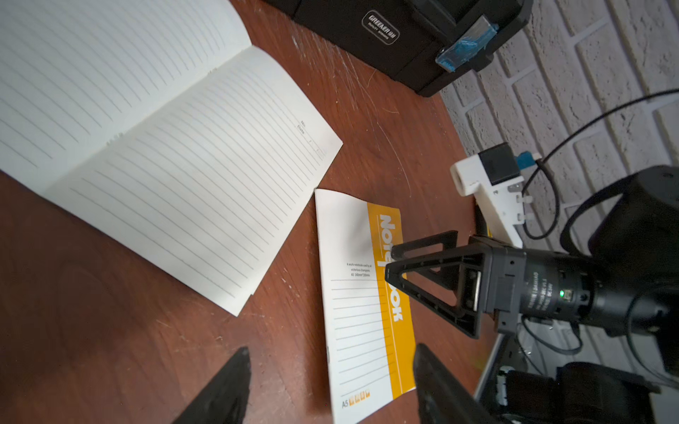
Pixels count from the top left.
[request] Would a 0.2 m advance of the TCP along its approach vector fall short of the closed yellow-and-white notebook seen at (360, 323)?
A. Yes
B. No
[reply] B
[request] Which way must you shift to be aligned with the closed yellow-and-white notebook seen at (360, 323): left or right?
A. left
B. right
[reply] B
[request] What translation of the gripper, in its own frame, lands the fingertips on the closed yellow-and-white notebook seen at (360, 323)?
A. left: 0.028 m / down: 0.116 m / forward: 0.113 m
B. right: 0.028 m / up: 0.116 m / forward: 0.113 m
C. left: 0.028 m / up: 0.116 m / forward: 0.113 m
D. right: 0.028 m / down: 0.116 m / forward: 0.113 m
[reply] D
